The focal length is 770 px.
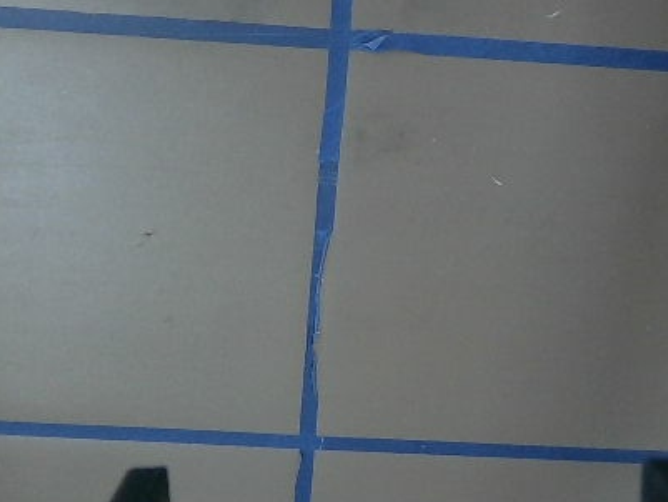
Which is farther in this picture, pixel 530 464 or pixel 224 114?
pixel 530 464

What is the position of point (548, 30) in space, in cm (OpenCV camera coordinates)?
(10.4, -10.6, 36.8)

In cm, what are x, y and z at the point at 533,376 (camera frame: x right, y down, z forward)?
(11.5, 7.2, 45.0)

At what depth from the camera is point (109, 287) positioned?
42.1 cm

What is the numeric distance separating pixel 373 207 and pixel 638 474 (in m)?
0.24

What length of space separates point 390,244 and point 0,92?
21.1cm

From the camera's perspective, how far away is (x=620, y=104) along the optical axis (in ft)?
1.26

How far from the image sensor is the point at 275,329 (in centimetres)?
43.4

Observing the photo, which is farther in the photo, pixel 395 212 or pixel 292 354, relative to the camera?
pixel 292 354

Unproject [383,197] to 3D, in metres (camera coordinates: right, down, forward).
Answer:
(0.026, -0.028, 0.402)

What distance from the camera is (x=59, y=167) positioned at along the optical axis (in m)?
0.39

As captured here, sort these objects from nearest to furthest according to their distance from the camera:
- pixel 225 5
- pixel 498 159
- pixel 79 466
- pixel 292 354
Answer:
pixel 225 5 < pixel 498 159 < pixel 292 354 < pixel 79 466

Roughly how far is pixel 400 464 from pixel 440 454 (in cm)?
2.5

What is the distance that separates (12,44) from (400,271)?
0.23m

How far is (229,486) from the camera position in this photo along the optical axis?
479mm

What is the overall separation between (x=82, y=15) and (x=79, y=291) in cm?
14.7

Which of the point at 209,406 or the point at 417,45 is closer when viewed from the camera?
the point at 417,45

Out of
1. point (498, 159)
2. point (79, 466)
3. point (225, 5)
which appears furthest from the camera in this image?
point (79, 466)

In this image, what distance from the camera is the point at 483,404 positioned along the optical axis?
18.02 inches

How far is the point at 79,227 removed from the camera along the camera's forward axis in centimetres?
40.6

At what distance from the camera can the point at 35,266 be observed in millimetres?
415

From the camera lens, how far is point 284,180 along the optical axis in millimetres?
398

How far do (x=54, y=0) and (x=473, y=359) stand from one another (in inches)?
11.43
